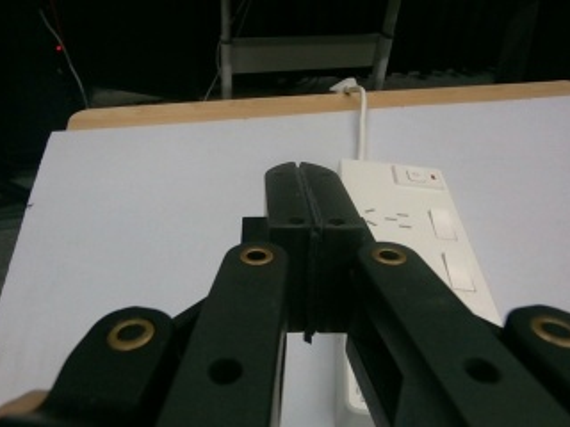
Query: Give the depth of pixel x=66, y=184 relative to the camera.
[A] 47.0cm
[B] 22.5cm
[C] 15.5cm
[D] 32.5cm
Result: D
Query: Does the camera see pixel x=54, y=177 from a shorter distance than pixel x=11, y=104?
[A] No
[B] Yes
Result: B
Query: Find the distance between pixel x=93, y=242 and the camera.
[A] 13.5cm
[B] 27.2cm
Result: B
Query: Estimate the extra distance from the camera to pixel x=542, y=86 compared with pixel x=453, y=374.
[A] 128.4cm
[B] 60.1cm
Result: B
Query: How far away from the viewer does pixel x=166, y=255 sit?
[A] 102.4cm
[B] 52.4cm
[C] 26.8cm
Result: C
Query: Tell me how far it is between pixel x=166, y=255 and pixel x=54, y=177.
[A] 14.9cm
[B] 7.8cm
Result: A
